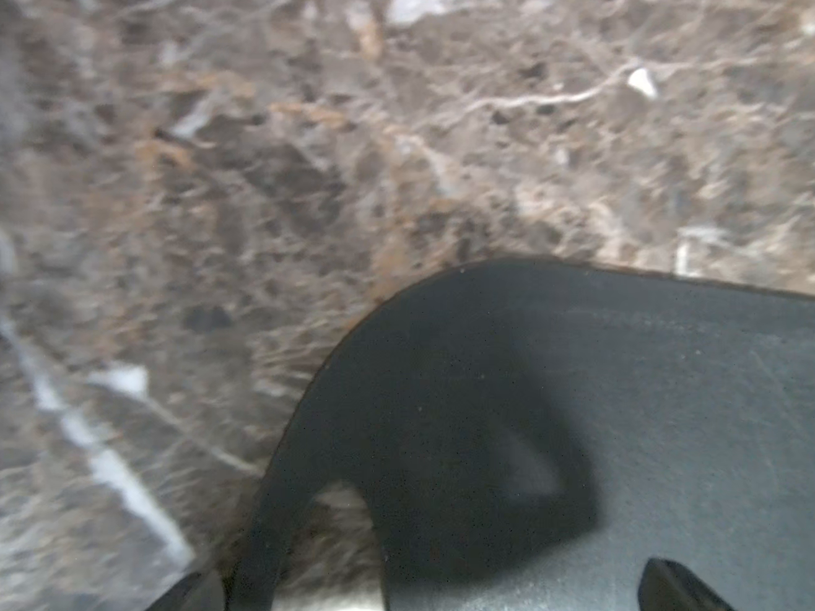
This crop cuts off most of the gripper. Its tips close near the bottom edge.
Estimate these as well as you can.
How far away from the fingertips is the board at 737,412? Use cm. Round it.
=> 10 centimetres
